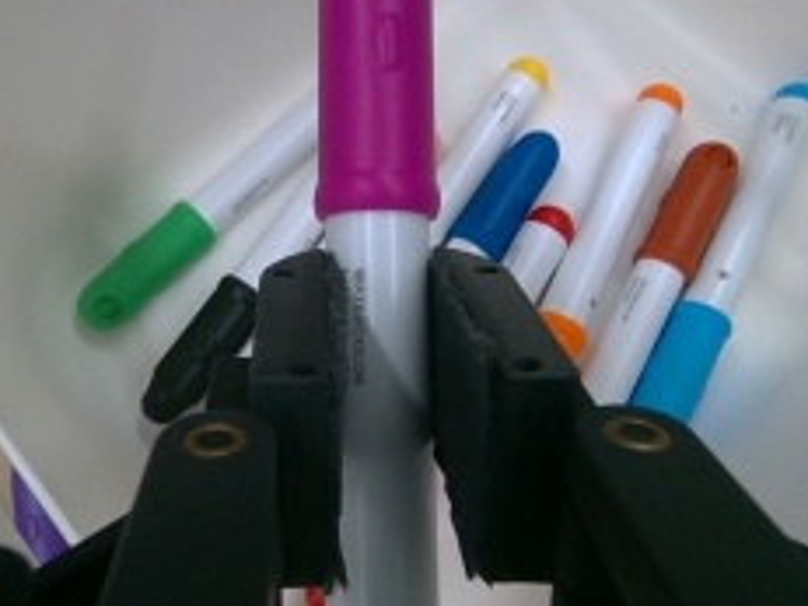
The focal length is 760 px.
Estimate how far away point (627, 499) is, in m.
0.061
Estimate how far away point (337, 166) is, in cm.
10.7
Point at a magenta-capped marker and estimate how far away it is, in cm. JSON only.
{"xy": [372, 68], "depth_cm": 10.6}
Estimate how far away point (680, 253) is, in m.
0.223
